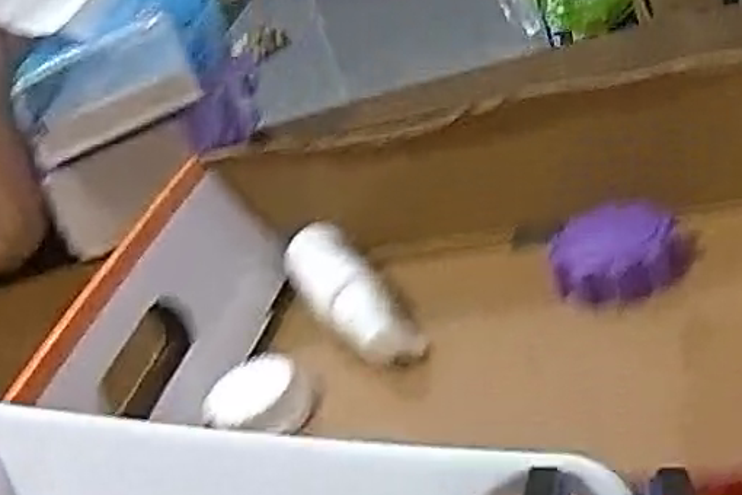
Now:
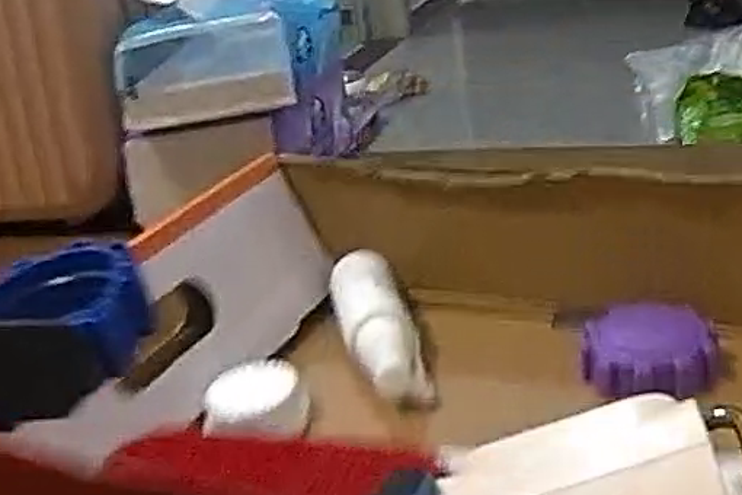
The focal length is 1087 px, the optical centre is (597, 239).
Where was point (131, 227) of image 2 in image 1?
[71, 260]
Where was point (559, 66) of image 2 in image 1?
out of view
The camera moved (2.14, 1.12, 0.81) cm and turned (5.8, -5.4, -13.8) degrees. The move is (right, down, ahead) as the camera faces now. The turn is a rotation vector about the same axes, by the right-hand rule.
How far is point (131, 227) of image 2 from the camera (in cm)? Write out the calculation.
Match in image 1: (71, 260)
Lens distortion: too large to triangulate
Depth ≈ 60.5 cm
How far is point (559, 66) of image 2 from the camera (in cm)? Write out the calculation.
Match in image 1: out of view, so can't triangulate
Depth ≈ 379.5 cm
